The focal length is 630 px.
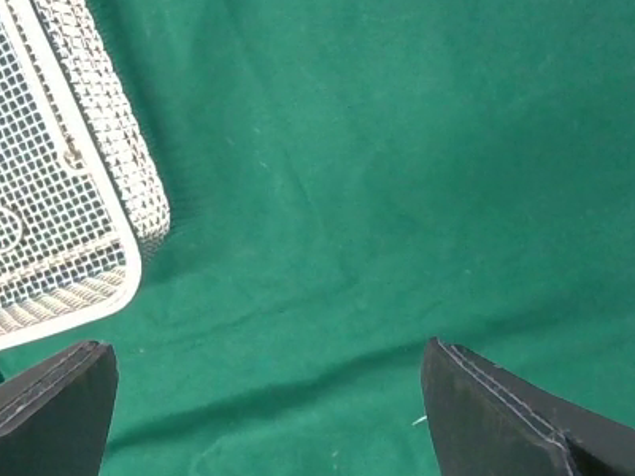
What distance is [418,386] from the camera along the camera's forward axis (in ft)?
1.041

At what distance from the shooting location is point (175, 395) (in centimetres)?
33.8

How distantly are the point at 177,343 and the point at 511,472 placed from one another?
25.6cm

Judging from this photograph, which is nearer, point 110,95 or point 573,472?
point 573,472

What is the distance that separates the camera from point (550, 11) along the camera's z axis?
266 millimetres

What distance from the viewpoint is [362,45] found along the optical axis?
279 mm

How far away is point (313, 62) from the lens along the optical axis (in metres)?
0.283

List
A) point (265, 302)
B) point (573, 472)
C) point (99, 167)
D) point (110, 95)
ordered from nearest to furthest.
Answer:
point (573, 472) → point (99, 167) → point (110, 95) → point (265, 302)

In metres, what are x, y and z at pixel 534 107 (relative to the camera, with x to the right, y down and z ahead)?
(0.092, -0.056, 0.277)

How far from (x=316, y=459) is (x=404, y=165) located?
0.165 m

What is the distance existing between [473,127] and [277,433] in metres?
0.187

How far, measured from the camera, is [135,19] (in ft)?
0.941

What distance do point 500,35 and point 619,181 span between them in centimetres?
8.1

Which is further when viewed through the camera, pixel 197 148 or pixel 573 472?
pixel 197 148

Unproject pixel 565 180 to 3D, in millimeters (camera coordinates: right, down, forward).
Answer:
(108, -25, 282)

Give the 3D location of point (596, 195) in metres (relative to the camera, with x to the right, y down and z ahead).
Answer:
(0.121, -0.018, 0.282)

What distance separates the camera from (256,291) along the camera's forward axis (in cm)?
31.6

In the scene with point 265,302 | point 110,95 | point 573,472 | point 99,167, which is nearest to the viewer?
point 573,472

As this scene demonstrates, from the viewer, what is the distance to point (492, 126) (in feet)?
0.922

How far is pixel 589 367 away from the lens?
30.4 cm

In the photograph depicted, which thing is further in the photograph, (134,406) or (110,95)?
(134,406)

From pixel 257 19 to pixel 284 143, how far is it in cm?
5.6

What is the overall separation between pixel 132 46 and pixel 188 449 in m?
0.218
